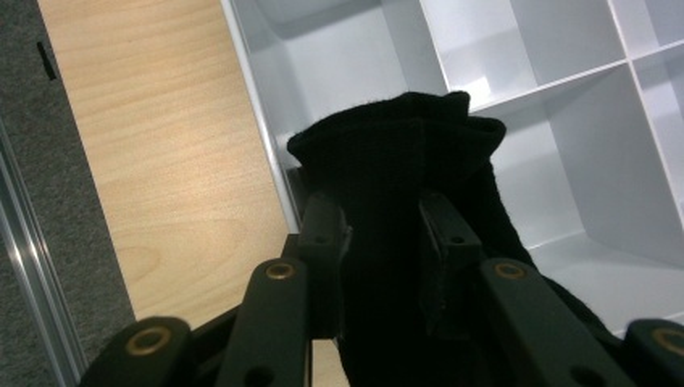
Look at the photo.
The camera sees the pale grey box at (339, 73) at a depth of 17.7 cm.
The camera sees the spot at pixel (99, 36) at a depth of 18.1 cm.
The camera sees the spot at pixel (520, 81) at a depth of 17.4 cm.
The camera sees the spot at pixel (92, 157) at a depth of 18.2 cm.
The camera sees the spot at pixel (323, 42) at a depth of 17.7 cm.
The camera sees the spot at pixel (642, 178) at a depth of 12.7 cm.
